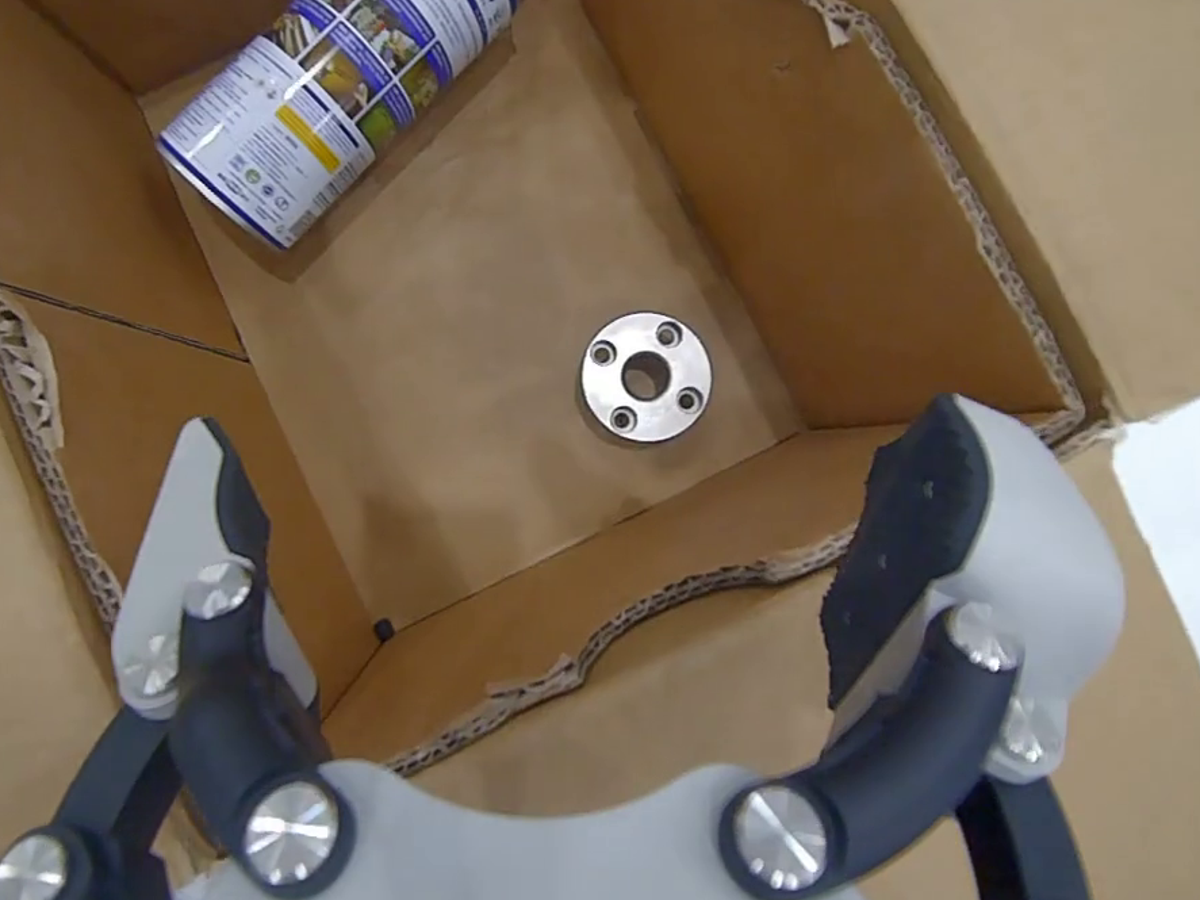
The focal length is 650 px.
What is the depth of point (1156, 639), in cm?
14.0
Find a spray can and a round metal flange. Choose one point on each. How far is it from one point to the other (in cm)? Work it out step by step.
Spray can: pixel (319, 94), depth ≈ 24.7 cm
Round metal flange: pixel (644, 367), depth ≈ 29.2 cm
Gap in the image plane ≈ 16.7 cm
Depth gap = 29.2 - 24.7 = 4.5 cm
Straight-line distance = √(gap in the image plane² + depth gap²) = √(16.7² + 4.5²) = 17.3 cm
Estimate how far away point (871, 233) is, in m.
0.18
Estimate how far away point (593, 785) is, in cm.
14.2
